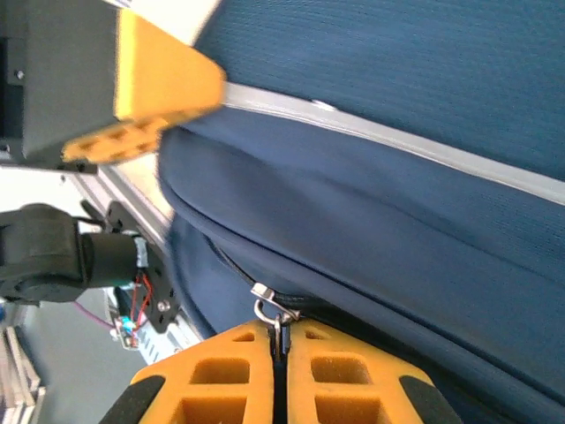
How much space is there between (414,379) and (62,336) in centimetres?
64.7

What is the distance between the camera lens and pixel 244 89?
0.119 metres

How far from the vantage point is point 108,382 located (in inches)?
17.68

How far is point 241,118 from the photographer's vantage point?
0.385 ft

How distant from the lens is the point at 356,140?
0.336 feet

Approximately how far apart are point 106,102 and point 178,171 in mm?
31

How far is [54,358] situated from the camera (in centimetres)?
56.7

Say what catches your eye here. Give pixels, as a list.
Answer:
- navy backpack (398, 80)

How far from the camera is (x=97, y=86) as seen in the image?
0.312ft

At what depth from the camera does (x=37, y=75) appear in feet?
0.320

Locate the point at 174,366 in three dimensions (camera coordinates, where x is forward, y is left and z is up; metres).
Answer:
(0.066, 0.021, -0.030)

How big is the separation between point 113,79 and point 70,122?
1.8cm

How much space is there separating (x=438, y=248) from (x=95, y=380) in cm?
53.3

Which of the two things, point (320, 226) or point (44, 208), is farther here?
point (44, 208)

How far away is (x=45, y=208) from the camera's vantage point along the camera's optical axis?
13.14 inches

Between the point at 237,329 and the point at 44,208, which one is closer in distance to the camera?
the point at 237,329

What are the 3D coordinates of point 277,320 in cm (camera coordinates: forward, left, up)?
(8.7, 0.2, -2.8)

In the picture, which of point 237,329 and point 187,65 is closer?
point 237,329
